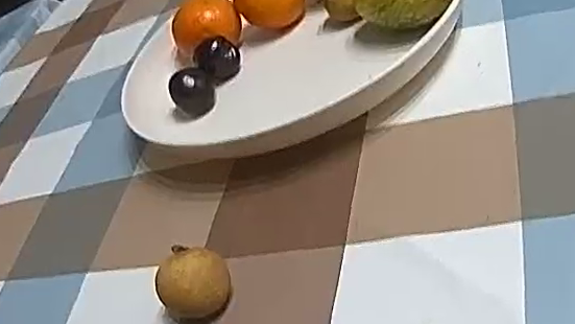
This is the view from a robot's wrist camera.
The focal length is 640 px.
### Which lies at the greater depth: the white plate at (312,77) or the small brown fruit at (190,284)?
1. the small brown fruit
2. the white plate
2. the white plate

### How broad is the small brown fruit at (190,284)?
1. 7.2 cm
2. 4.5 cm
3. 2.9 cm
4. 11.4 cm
3. 2.9 cm

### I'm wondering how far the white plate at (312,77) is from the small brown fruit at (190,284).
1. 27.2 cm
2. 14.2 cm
2. 14.2 cm

